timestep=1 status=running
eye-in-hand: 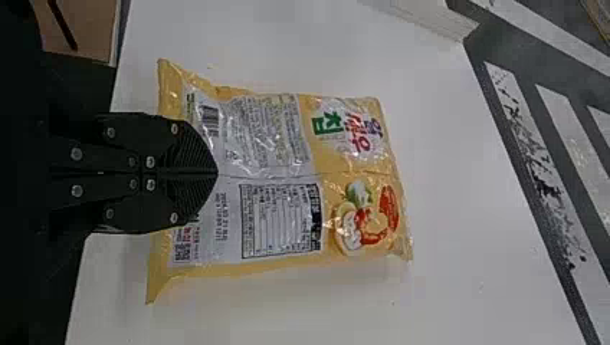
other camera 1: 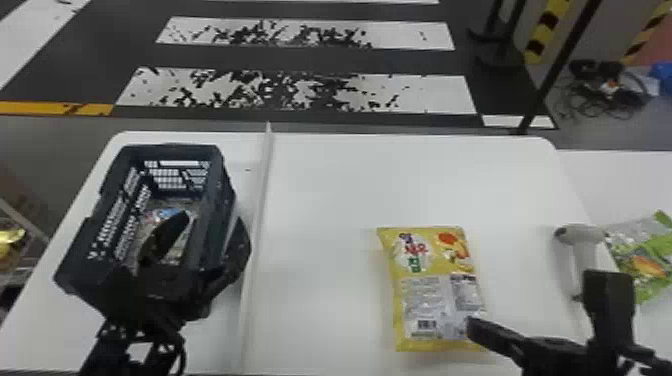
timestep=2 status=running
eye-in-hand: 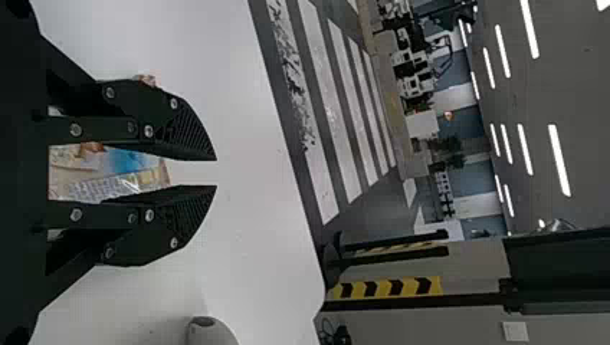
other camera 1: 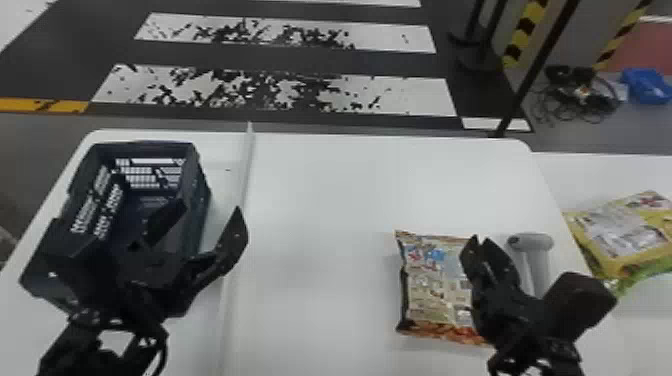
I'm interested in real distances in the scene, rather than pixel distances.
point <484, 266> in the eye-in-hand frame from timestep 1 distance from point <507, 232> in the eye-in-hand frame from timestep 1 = 9 cm
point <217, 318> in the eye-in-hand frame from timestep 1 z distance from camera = 24 cm
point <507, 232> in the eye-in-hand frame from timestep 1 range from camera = 46 cm
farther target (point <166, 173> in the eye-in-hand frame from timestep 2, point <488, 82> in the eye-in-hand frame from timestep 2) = point <488, 82> in the eye-in-hand frame from timestep 2
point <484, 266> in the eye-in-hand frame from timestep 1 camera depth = 40 cm
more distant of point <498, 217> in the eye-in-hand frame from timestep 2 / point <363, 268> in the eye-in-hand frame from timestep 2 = point <498, 217> in the eye-in-hand frame from timestep 2
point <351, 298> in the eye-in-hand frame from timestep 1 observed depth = 30 cm
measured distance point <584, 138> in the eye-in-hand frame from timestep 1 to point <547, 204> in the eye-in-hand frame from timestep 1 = 135 cm
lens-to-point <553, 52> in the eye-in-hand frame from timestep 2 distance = 454 cm
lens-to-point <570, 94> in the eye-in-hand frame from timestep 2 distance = 427 cm
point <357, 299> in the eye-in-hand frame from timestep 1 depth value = 30 cm
